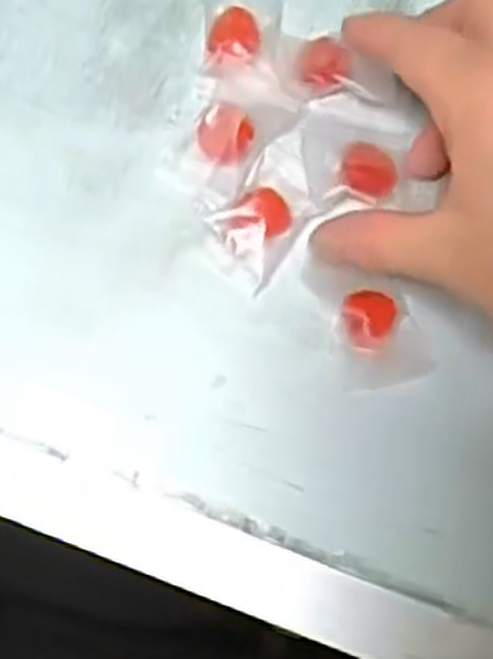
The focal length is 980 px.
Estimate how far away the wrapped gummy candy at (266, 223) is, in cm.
35.5
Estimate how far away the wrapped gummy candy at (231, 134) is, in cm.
35.8
